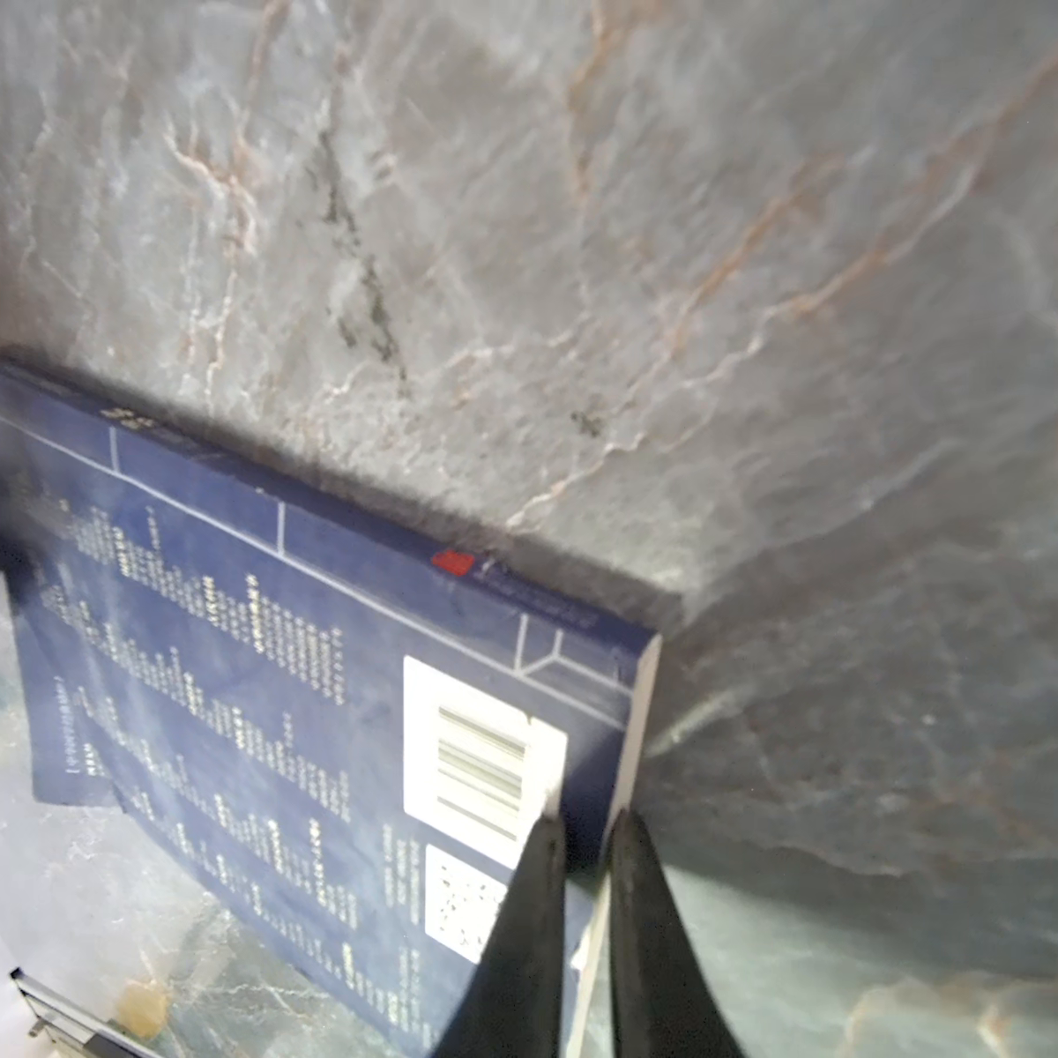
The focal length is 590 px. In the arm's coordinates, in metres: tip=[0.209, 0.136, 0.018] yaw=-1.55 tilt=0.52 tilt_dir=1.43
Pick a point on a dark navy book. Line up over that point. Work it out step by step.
Dark navy book: at (330, 699)
Where the gripper would land: (575, 849)
Gap right in the picture ≈ -0.050 m
Gap up in the picture ≈ 0.011 m
Picture right, in the arm's axes = (cos(yaw), sin(yaw)) = (cos(-1.55), sin(-1.55)) = (0.021, -1.000)
Picture up, in the arm's axes = (-sin(yaw), cos(yaw)) = (1.000, 0.021)
Move = gap right * picture right + gap up * picture up = -0.050 * (0.021, -1.000) + 0.011 * (1.000, 0.021) = (0.010, 0.050) m
Goal = tip + move = (0.209, 0.136) + (0.010, 0.050) = (0.219, 0.186) m
Length of the move = sqrt(0.010^2 + 0.050^2) = 0.051 m
Lined up before moving (within 0.02 m)? 0.051 >= 0.02, so no
